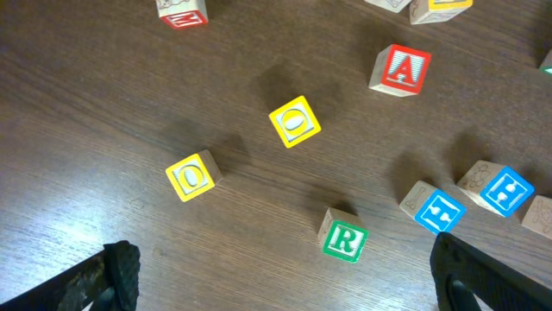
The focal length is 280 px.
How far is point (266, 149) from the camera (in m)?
0.25
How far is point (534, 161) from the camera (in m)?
0.24
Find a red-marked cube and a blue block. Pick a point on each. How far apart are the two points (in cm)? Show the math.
Red-marked cube: at (183, 13), depth ≈ 20.9 cm
Blue block: at (509, 190), depth ≈ 21.1 cm
Difference across the image ≈ 28.1 cm
Depth difference = 21.1 − 20.9 = 0.2 cm
Straight-line distance = √(difference across the image² + depth difference²) = √(28.1² + 0.2²) = 28.1 cm
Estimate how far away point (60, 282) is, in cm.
6.3
